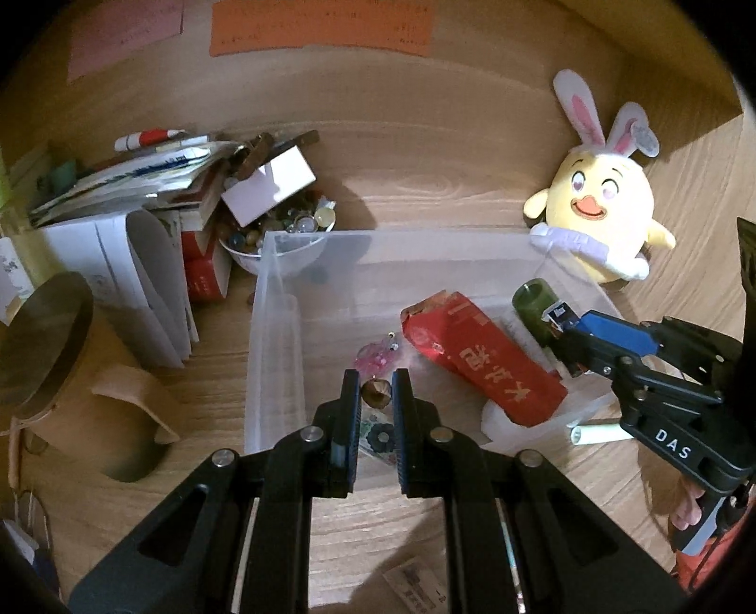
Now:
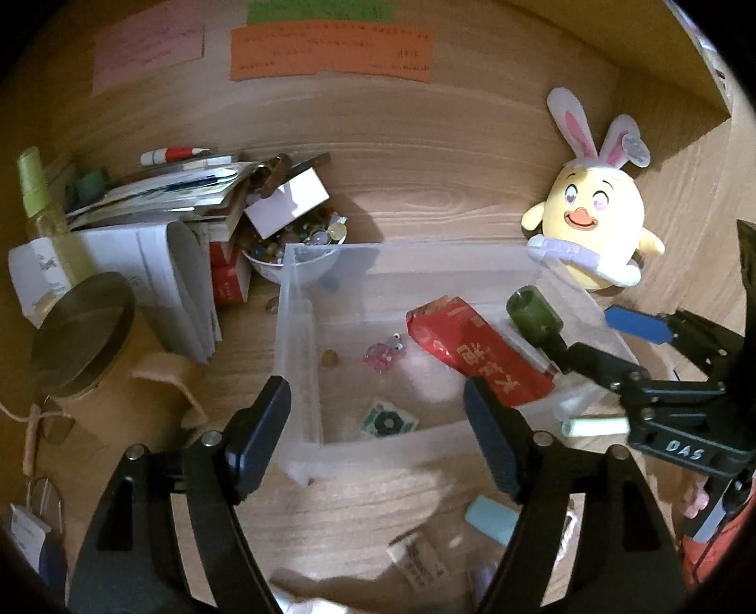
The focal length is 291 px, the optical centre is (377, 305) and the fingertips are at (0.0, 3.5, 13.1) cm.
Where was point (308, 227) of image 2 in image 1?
[292, 213]
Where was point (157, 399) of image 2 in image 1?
[123, 415]
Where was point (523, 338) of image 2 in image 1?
[531, 337]
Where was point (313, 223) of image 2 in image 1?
[299, 208]
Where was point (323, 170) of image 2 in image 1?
[311, 150]
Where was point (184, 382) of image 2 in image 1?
[143, 400]
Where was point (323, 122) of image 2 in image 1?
[311, 99]
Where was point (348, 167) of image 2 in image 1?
[338, 147]
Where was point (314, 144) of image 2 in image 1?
[301, 123]
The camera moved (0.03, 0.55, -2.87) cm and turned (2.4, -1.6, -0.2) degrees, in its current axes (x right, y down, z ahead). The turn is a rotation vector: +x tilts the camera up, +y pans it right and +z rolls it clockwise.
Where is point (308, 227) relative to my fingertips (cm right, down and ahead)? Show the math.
Match in image 1: (292, 213)
Lens distortion: small
Without the rotation = (292, 213) rotated by (-2.4, 1.6, 0.2) degrees = (302, 227)
Shift in x = 302 - 308 = -6 px, too small to triangulate
Depth by eye ~ 27.4 cm
Right of the camera ~ -6.8 cm
Down from the camera ~ -7.6 cm
From the fingertips = (right, down, depth) - fingertips = (-6.8, -7.6, 27.4) - (0.0, 3.5, 13.1) = (-6.8, -11.1, 14.3) cm
If I closed now, would that point be between the fingertips? no
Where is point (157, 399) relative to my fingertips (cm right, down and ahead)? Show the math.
Match in image 1: (123, 415)
Lens distortion: too large to triangulate
Depth by eye ~ 13.1 cm
Right of the camera ~ -13.2 cm
Down from the camera ~ 5.7 cm
From the fingertips = (right, down, depth) - fingertips = (-13.2, 5.7, 13.1) - (0.0, 3.5, 13.1) = (-13.2, 2.2, 0.0) cm
If I closed now, would that point be between the fingertips? no
